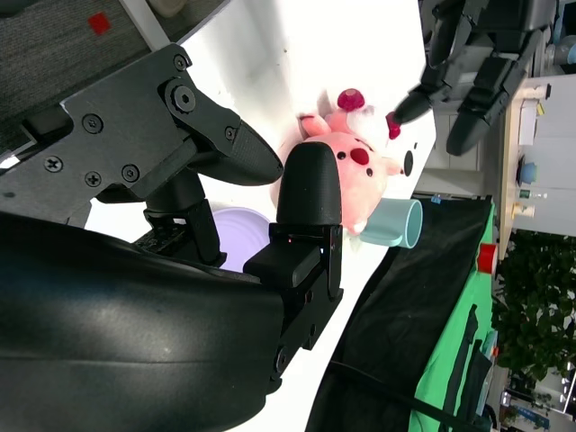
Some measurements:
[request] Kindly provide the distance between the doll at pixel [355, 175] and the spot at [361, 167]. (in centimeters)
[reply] about 1.2 centimeters
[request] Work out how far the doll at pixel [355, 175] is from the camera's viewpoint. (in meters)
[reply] about 0.414 meters
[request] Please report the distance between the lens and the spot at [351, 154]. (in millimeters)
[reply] about 417 millimeters
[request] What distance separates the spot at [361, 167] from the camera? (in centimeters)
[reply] about 41.6 centimeters
